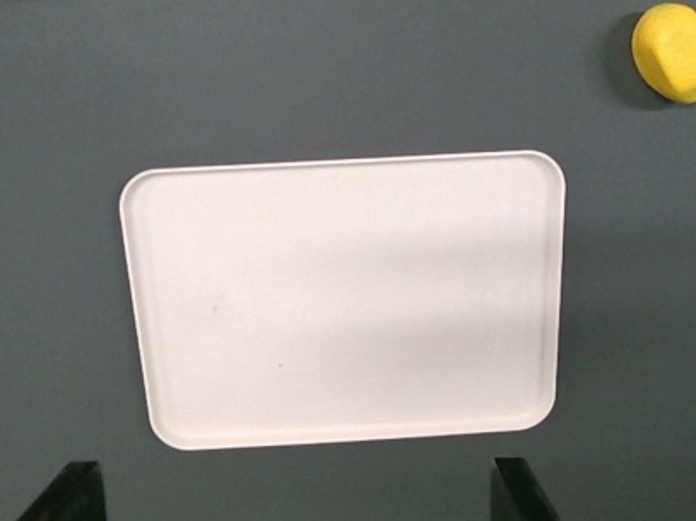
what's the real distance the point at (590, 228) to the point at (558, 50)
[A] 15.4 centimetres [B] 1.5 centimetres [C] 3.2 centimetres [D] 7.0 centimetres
[A]
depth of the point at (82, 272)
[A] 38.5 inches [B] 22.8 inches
[B]
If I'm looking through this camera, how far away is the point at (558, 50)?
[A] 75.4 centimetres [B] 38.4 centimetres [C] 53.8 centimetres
[C]
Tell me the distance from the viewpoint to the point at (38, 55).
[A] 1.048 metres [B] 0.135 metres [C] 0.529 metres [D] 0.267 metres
[C]
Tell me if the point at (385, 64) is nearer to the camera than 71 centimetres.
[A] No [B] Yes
[B]
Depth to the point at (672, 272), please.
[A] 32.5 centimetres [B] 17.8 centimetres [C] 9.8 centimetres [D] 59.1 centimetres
[D]
